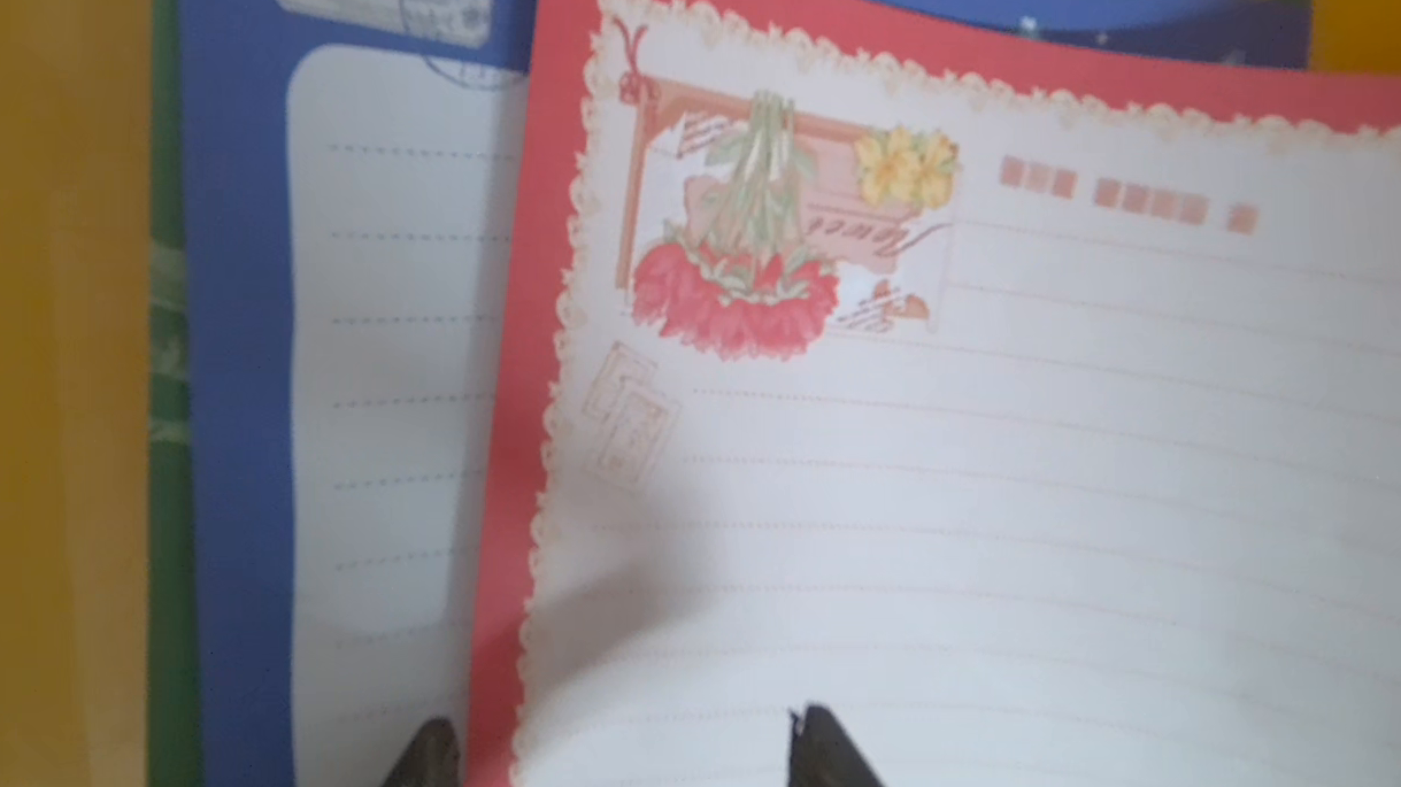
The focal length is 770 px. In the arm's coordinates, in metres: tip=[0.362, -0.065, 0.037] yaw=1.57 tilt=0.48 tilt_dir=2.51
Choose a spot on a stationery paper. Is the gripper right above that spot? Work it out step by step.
Stationery paper: pixel (1156, 426)
Where the gripper would land: (611, 708)
Gap right in the picture ~ 0.079 m
Gap up in the picture ~ 0.033 m
Picture right, in the arm's axes = (cos(yaw), sin(yaw)) = (cos(1.57), sin(1.57)) = (0.001, 1.000)
Picture up, in the arm's axes = (-sin(yaw), cos(yaw)) = (-1.000, 0.001)
Move = gap right * picture right + gap up * picture up = 0.079 * (0.001, 1.000) + 0.033 * (-1.000, 0.001) = (-0.033, 0.079) m
Goal = tip + move = (0.362, -0.065) + (-0.033, 0.079) = (0.329, 0.014) m
Length of the move = sqrt((-0.033)**2 + 0.079**2) = 0.086 m
Lined up (within 0.02 m)? 0.086 >= 0.02, so no
